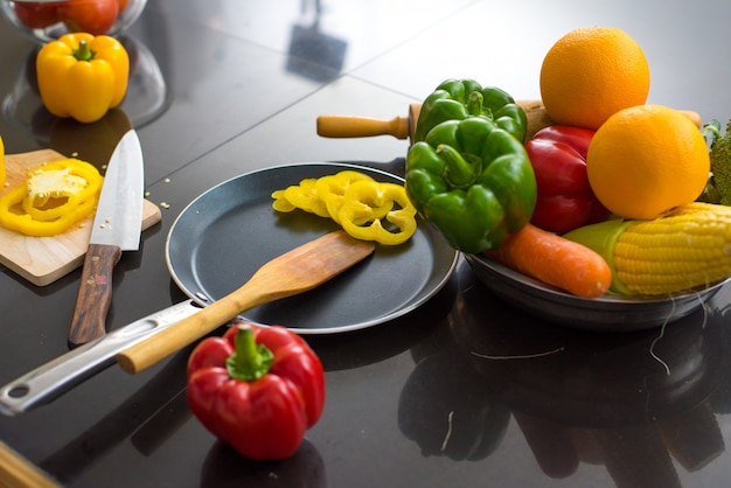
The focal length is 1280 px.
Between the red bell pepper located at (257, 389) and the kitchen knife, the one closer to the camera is the red bell pepper.
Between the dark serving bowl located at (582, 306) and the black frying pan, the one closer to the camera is the dark serving bowl.
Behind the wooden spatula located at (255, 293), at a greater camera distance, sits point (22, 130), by 30.1 centimetres.
